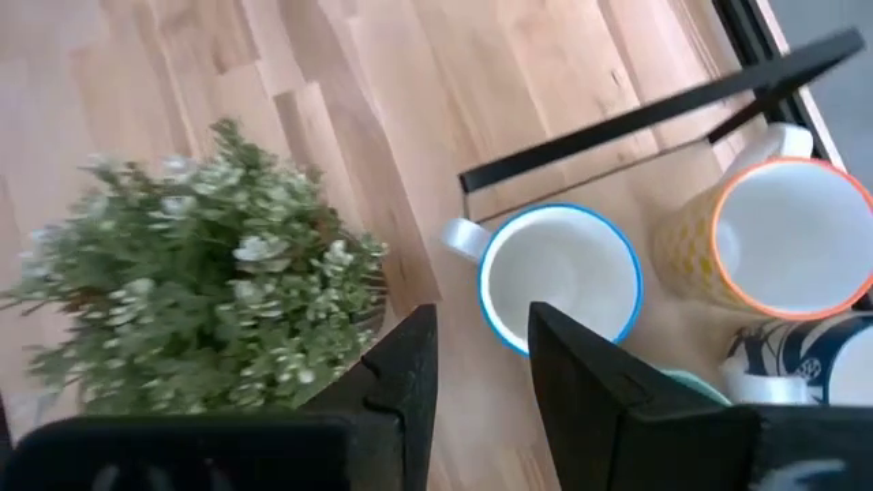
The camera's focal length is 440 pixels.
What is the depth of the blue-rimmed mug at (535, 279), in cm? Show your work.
Physical span ≈ 8.4 cm
Opposite edges: (477, 289), (639, 264)
Apparent span = √((639 − 477)² + (289 − 264)²) = 164 px
Depth = focal length × physical span ÷ apparent span = 440 × 8.4 ÷ 164 = 22.5 cm
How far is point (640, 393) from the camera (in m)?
0.064
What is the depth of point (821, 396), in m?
0.228
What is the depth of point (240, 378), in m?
0.184
